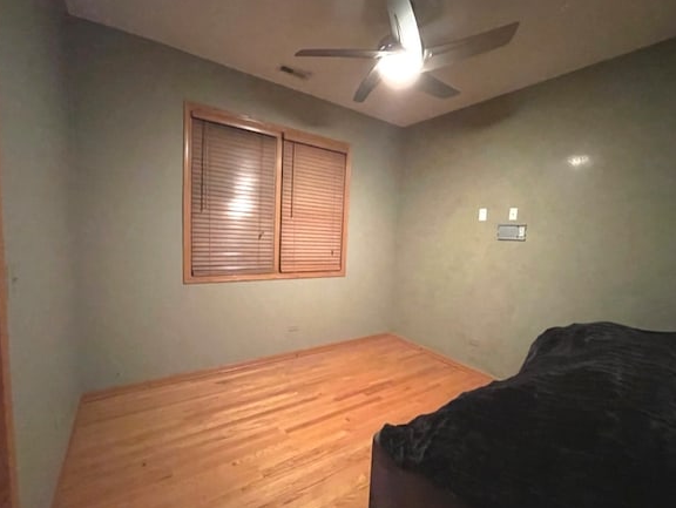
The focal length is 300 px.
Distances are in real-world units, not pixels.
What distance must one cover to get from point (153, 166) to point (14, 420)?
191 cm

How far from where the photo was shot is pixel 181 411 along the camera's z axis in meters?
2.10

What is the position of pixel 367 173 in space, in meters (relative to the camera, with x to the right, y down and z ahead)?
(0.36, -0.96, 3.53)

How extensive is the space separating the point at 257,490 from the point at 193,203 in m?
2.09

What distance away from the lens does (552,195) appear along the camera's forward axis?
2.41 metres

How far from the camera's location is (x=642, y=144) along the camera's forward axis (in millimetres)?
1963

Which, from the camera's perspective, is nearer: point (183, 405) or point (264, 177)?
point (183, 405)

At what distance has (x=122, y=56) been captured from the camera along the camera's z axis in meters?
2.21

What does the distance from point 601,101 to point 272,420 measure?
130 inches

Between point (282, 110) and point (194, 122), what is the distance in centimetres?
80

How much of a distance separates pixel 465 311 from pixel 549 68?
86.7 inches

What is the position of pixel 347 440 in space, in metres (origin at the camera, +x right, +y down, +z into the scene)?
(0.07, 1.20, 1.86)

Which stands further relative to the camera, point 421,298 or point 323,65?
point 421,298

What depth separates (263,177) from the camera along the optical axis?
9.40ft

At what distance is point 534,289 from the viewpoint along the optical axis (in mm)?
2513

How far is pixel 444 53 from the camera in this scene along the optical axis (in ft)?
5.54

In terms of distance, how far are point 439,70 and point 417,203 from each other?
1.47m

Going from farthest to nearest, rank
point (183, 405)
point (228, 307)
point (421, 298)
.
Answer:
point (421, 298), point (228, 307), point (183, 405)

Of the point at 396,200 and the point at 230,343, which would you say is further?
the point at 396,200

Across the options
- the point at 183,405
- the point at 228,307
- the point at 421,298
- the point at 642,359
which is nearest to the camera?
the point at 642,359

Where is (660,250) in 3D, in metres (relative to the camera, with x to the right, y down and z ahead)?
(2.16, -0.02, 1.89)

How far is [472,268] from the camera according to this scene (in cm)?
298

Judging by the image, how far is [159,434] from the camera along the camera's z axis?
6.10ft
